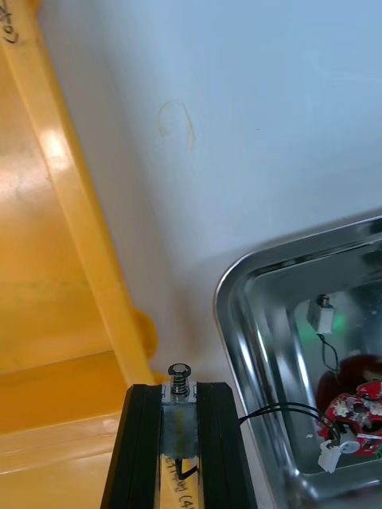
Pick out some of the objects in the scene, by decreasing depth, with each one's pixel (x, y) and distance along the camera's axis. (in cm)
1. yellow plastic bin: [73, 339], 25.1 cm
2. red patterned object: [361, 411], 24.6 cm

